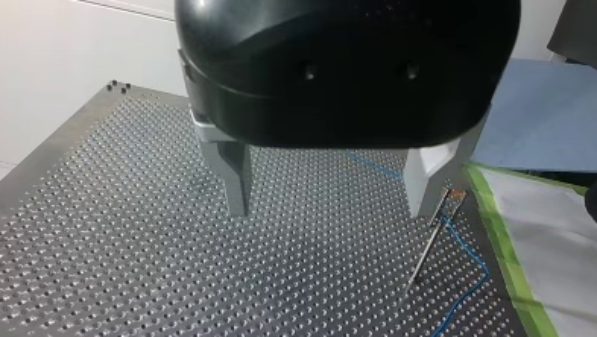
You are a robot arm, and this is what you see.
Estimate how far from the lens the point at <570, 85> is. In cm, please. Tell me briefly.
Depth: 135.2 cm.

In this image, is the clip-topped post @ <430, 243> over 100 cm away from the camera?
No.

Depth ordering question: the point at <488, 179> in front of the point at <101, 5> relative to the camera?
Yes.

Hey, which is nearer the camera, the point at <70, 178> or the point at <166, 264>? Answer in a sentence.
The point at <166, 264> is nearer.

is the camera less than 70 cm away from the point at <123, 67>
No.

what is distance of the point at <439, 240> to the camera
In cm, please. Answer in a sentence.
I'd say 79.0 cm.

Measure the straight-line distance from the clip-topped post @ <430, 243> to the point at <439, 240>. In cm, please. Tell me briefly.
14.6 cm

